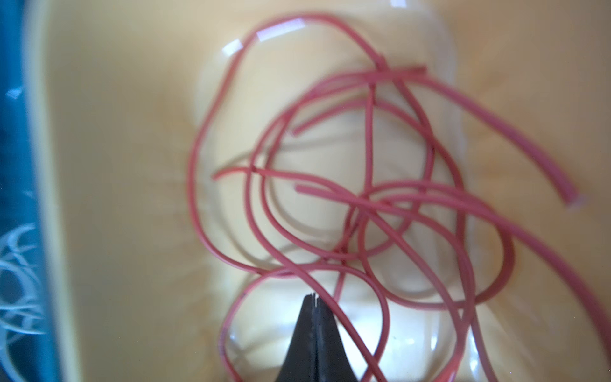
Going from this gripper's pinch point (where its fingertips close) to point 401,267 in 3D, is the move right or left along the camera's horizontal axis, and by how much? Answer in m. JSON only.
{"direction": "right", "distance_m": 0.043}

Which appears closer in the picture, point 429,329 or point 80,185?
point 80,185

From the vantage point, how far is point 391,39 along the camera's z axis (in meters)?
0.10

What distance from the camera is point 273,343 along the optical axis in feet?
0.40

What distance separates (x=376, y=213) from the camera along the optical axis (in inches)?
4.13

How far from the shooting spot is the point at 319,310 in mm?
80

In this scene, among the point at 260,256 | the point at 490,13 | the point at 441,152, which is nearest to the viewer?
the point at 490,13

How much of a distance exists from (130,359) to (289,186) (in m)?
0.09

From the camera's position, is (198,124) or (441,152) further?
(198,124)

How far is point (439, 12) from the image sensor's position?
0.09 meters

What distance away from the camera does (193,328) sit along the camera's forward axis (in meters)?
0.11

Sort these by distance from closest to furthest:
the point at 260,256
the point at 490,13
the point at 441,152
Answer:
the point at 490,13
the point at 441,152
the point at 260,256

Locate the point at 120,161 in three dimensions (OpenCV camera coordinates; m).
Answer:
(-0.080, -0.009, 0.088)

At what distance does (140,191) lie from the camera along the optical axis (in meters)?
0.09

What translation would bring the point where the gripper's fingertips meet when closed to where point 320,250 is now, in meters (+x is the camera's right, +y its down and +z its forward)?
(0.004, -0.018, 0.017)

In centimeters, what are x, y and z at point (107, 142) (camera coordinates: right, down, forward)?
(-8.2, -1.5, 8.4)

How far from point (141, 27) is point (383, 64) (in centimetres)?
10.7

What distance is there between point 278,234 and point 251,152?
0.150 feet

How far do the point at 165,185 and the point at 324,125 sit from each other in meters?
0.08

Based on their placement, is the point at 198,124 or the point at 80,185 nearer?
the point at 80,185

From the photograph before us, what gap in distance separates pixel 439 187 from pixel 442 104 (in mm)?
36

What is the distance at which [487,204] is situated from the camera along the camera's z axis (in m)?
0.09

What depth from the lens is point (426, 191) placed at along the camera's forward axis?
0.10 meters

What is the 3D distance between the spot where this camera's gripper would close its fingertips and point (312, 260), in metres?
0.02

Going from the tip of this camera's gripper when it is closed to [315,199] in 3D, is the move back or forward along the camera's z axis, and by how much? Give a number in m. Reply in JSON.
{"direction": "forward", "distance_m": 0.018}

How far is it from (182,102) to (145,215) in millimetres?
58

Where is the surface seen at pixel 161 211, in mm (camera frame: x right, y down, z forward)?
(-74, 12, 103)
